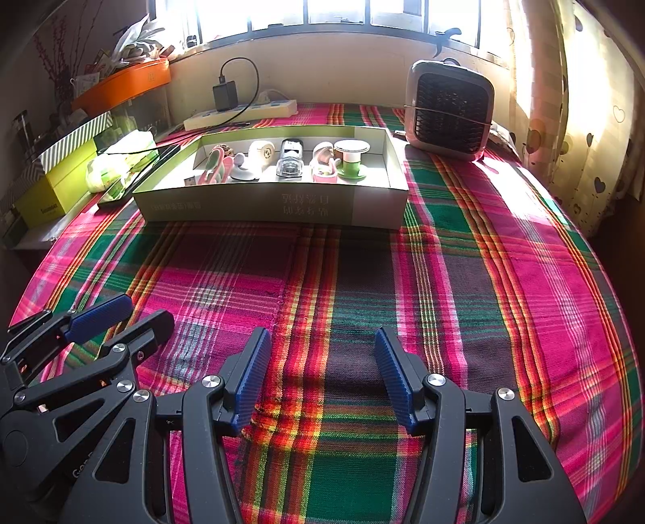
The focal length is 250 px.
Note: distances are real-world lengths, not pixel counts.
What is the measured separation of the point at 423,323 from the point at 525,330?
0.08m

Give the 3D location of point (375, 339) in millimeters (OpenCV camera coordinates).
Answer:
(27, 34, 118)

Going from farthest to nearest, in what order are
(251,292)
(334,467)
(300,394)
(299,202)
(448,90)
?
(448,90), (299,202), (251,292), (300,394), (334,467)

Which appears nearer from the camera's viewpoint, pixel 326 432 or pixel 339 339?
pixel 326 432

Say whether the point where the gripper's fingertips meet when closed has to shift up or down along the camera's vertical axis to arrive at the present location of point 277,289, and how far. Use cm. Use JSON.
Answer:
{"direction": "up", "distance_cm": 2.5}

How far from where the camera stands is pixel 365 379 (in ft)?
0.37

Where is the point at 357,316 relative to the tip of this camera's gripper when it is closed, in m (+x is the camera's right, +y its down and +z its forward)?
(0.020, -0.011, 0.006)

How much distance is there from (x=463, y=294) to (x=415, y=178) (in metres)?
0.15

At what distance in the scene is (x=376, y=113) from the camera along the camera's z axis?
0.44 metres

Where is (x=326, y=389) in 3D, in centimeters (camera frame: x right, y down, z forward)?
(0.3, 5.7, 10.9)

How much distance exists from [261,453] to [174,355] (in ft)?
0.24

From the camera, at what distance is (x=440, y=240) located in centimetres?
17.4

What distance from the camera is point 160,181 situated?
214 millimetres

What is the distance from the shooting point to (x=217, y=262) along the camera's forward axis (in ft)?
0.54

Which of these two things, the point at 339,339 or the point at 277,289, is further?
the point at 277,289

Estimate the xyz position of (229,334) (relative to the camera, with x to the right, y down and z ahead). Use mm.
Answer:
(-51, 36, 130)

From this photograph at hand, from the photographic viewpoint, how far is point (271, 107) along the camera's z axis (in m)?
0.40

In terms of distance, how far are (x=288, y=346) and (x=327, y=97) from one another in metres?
0.59

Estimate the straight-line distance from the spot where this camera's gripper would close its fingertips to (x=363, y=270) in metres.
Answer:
0.05

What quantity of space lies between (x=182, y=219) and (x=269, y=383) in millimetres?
165

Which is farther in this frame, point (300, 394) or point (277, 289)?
point (277, 289)

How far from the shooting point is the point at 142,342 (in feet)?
0.32

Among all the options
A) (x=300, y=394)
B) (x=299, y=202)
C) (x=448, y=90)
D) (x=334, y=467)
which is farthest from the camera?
(x=448, y=90)

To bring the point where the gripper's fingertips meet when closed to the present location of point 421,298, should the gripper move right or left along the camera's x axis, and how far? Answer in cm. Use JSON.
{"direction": "right", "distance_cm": 6.1}

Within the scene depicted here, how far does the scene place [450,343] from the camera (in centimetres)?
12.1

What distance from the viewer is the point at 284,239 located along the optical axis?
0.586 feet

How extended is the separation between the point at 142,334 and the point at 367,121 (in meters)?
0.46
